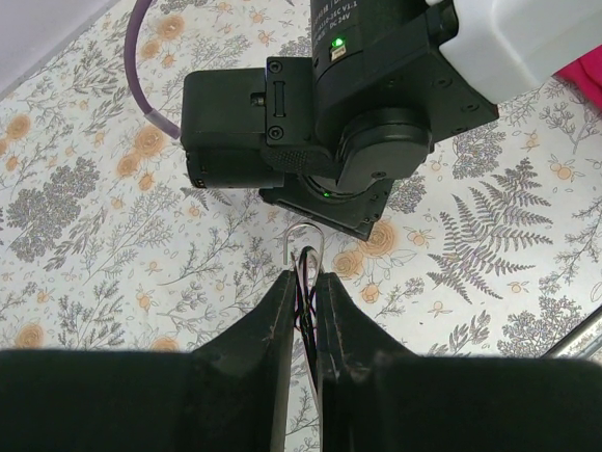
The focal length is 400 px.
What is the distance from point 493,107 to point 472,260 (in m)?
0.261

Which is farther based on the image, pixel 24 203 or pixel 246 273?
pixel 24 203

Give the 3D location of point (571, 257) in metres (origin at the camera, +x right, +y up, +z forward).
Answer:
(0.252, -0.029, 0.364)

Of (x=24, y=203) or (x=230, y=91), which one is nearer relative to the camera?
(x=230, y=91)

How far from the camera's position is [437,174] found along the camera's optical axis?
415 mm

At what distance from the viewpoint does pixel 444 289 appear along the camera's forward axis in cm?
38.5

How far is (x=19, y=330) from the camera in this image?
1.611ft

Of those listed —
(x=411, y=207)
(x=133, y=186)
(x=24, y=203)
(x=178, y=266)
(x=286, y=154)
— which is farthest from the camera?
(x=24, y=203)

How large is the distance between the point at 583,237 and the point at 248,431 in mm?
415

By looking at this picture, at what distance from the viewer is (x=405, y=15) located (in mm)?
137

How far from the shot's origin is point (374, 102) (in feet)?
0.487

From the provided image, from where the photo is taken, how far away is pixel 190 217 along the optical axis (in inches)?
18.67

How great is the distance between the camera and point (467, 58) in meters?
0.128

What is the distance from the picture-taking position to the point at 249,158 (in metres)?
0.216

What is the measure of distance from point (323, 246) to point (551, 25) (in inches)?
12.50

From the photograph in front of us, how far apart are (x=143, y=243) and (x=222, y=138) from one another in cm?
32.3

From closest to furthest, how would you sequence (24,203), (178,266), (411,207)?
(411,207)
(178,266)
(24,203)

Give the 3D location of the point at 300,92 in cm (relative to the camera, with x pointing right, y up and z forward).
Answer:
(0.0, 6.5, 19.9)

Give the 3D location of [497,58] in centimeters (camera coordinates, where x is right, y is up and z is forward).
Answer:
(6.3, 5.3, 12.7)

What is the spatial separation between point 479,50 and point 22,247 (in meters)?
0.580

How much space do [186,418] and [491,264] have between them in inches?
15.70

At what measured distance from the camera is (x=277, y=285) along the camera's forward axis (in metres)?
0.124

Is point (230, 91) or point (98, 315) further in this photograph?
point (98, 315)
